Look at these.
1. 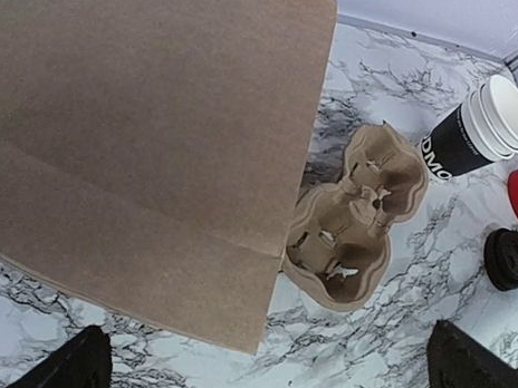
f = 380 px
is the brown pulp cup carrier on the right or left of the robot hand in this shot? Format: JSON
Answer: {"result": "right"}
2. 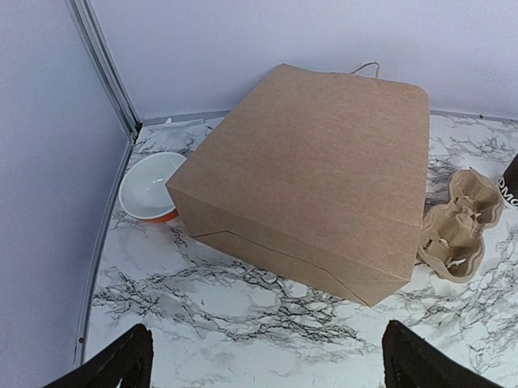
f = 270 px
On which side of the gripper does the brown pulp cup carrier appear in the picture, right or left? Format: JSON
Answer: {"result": "right"}
